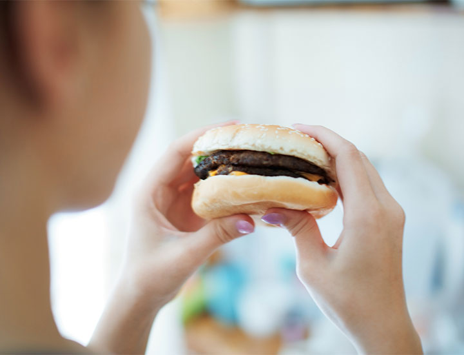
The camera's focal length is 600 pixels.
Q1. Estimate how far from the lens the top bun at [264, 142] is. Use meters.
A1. ~0.437 m.

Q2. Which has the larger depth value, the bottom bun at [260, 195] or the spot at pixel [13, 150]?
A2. The bottom bun at [260, 195].

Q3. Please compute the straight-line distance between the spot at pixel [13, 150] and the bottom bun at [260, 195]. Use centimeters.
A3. ~16.5 cm.

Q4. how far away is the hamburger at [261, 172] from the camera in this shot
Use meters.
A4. ~0.442 m.

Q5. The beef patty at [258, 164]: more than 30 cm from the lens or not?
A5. Yes.

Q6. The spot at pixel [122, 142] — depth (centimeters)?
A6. ~37.2 cm.

